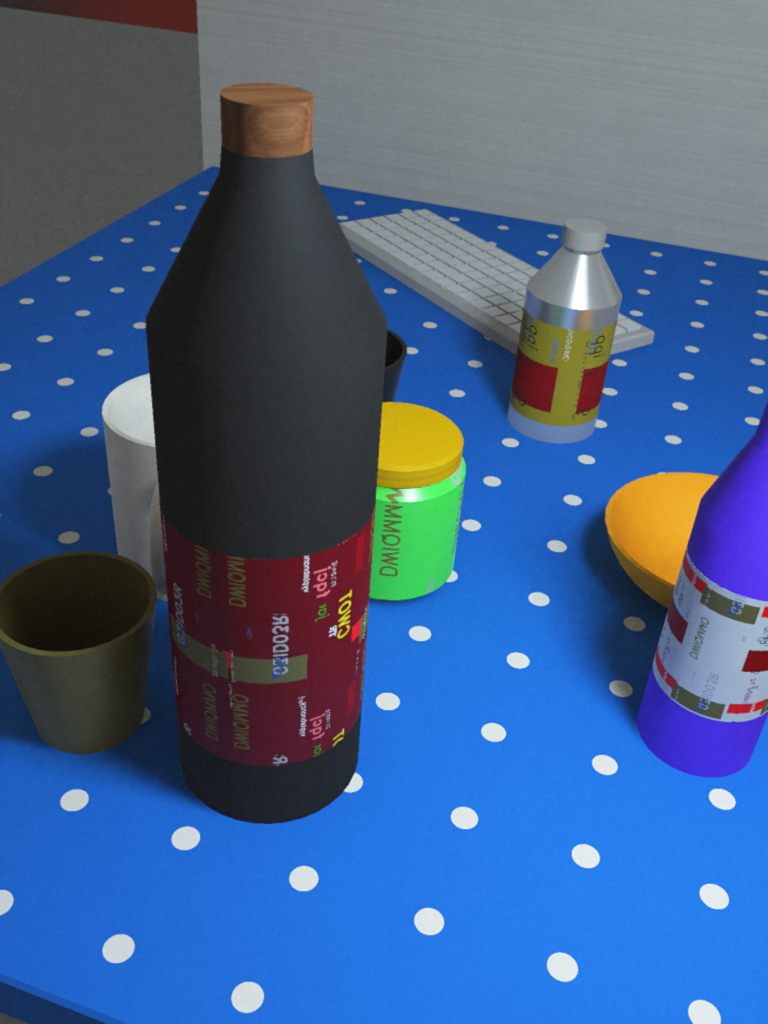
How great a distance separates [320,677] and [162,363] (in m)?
0.151

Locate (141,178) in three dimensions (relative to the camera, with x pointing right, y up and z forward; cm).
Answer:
(-76.8, 105.6, 321.3)

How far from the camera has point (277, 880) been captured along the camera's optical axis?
44.6 cm

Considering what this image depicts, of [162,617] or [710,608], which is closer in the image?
[710,608]

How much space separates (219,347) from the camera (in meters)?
0.337

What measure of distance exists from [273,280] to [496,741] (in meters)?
0.285

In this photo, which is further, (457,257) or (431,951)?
(457,257)

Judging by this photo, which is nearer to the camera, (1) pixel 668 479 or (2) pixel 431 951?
(2) pixel 431 951

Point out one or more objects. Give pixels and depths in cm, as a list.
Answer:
- keyboard [461,274]: 98.9 cm
- bottle [267,471]: 35.9 cm

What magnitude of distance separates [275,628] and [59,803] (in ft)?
0.516

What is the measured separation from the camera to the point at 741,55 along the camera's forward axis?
3.358 ft

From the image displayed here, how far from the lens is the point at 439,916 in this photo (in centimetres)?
43.7

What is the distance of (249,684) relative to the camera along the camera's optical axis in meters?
0.419

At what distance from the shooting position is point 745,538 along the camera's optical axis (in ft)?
1.421

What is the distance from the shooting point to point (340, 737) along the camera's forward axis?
0.461 meters

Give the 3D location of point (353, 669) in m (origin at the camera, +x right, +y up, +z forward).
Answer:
(-0.013, -0.069, 0.445)

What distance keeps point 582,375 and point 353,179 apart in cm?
60.2

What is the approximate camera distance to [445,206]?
120.5 cm
